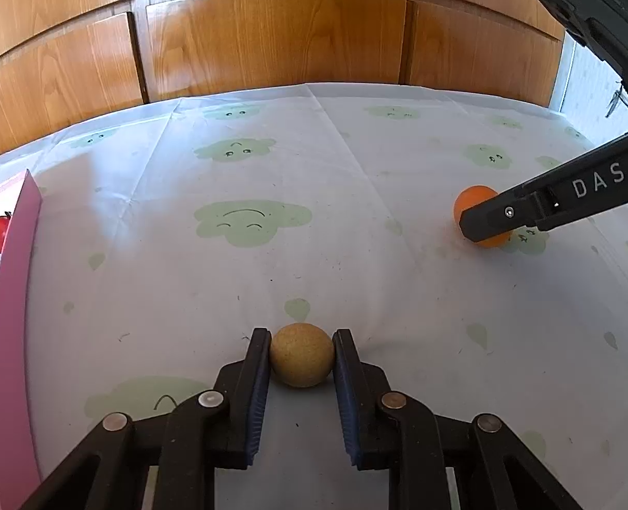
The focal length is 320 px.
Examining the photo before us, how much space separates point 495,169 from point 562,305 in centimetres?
15.6

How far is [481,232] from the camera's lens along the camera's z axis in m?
0.15

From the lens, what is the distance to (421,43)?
392 millimetres

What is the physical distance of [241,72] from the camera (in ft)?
1.26

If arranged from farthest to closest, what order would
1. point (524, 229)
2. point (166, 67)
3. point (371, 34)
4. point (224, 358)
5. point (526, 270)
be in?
point (371, 34), point (166, 67), point (524, 229), point (526, 270), point (224, 358)

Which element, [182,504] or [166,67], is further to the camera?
[166,67]

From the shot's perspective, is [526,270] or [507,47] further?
[507,47]

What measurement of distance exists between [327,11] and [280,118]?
0.21m

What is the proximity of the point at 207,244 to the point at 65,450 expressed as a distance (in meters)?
0.13

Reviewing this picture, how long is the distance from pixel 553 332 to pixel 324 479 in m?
0.13

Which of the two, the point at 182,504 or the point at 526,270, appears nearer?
the point at 182,504

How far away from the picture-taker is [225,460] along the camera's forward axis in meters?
0.06

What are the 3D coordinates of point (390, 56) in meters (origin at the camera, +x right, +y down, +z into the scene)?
(0.118, -0.300, 0.403)

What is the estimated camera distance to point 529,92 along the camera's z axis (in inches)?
18.56

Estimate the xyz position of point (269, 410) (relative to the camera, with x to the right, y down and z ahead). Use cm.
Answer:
(-1.6, 5.6, 10.5)

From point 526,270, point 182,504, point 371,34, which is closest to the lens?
point 182,504

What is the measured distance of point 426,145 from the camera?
0.898 ft

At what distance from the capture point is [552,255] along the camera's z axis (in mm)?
172

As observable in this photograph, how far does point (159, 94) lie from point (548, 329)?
50.1cm

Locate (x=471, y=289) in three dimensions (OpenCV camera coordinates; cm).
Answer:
(8.2, 1.8, 15.0)

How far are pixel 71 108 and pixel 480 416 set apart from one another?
1.818ft

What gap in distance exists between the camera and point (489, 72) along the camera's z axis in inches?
17.15

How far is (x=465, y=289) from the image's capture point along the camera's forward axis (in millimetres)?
150
